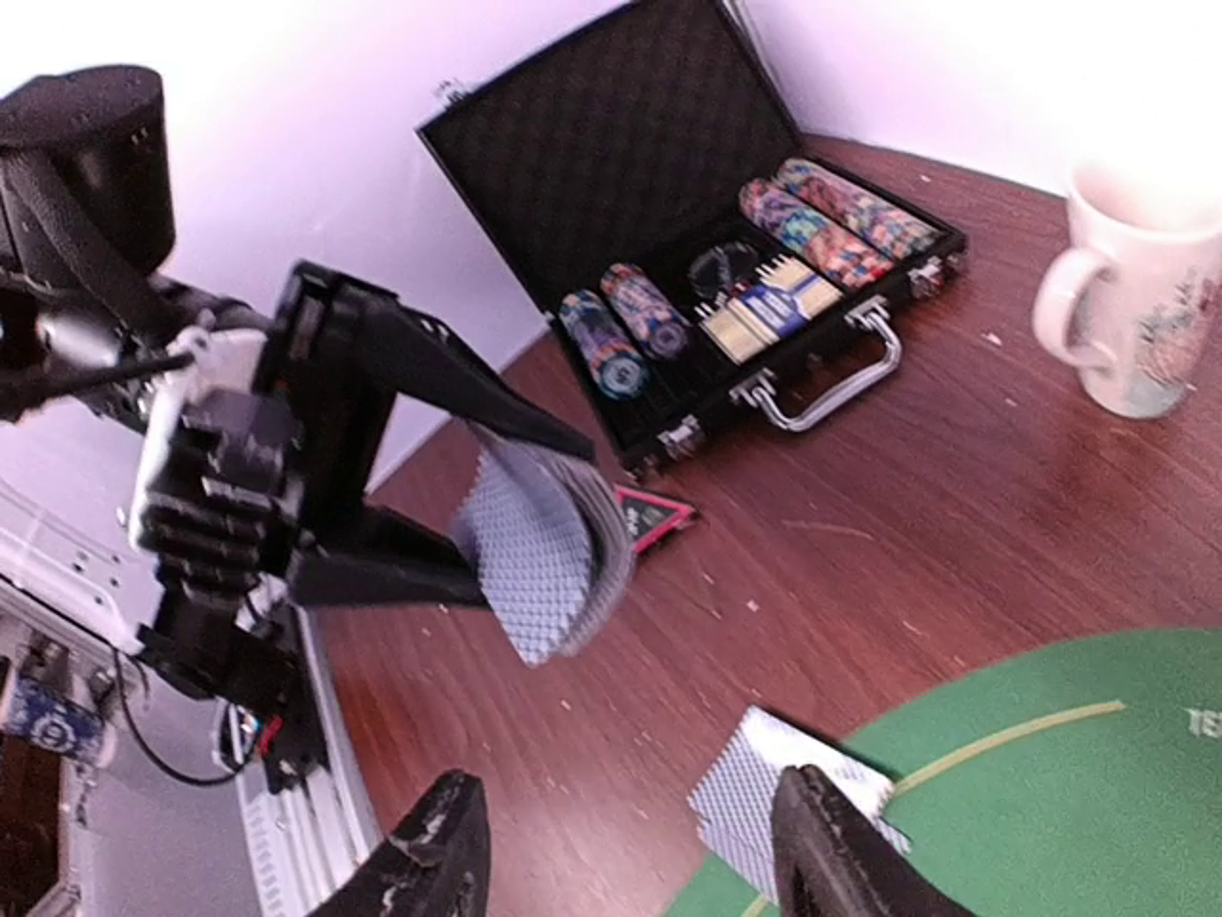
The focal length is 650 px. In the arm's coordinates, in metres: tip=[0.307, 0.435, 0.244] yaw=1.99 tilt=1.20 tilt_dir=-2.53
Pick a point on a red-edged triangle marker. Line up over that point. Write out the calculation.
Red-edged triangle marker: pixel (652, 514)
Spot straight below the gripper: (855, 873)
Offset right in the picture: about -0.085 m
Offset up in the picture: about 0.232 m
Picture right, in the arm's axes = (cos(yaw), sin(yaw)) = (cos(1.99), sin(1.99)) = (-0.407, 0.913)
Picture up, in the arm's axes = (-sin(yaw), cos(yaw)) = (-0.913, -0.407)
Move = offset right * picture right + offset up * picture up = -0.085 * (-0.407, 0.913) + 0.232 * (-0.913, -0.407) = (-0.177, -0.172) m
Target = tip + move = (0.307, 0.435) + (-0.177, -0.172) = (0.130, 0.263) m
Length of the move = sqrt((-0.177)^2 + (-0.172)^2) = 0.247 m
Lined up already (within 0.02 m)? 0.247 >= 0.02, so no
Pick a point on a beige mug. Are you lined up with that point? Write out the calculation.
Beige mug: pixel (1127, 300)
Spot straight below the gripper: (855, 873)
Offset right in the picture: about 0.206 m
Offset up in the picture: about 0.189 m
Picture right, in the arm's axes = (cos(yaw), sin(yaw)) = (cos(1.99), sin(1.99)) = (-0.407, 0.913)
Picture up, in the arm's axes = (-sin(yaw), cos(yaw)) = (-0.913, -0.407)
Move = offset right * picture right + offset up * picture up = 0.206 * (-0.407, 0.913) + 0.189 * (-0.913, -0.407) = (-0.256, 0.111) m
Target = tip + move = (0.307, 0.435) + (-0.256, 0.111) = (0.051, 0.546) m
Length of the move = sqrt((-0.256)^2 + 0.111^2) = 0.279 m
Lined up (within 0.02 m)? 0.279 >= 0.02, so no
